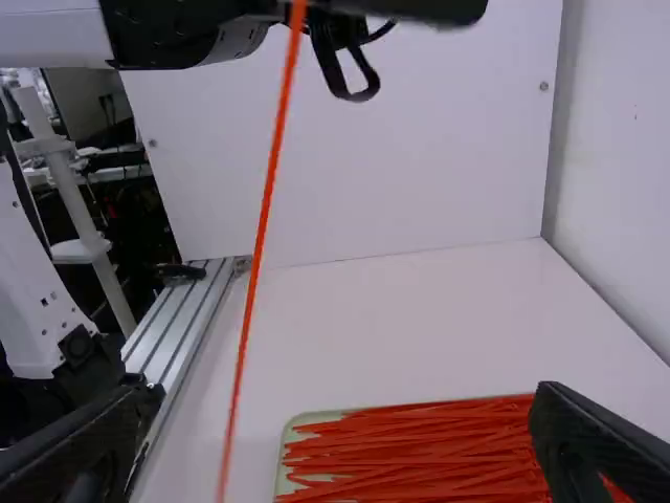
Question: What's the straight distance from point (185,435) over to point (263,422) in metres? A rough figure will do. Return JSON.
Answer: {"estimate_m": 0.10}

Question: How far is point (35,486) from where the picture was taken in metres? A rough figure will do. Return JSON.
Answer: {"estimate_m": 0.06}

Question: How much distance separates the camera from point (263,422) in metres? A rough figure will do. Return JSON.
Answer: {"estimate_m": 0.53}

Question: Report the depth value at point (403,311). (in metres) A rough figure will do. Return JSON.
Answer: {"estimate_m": 0.70}

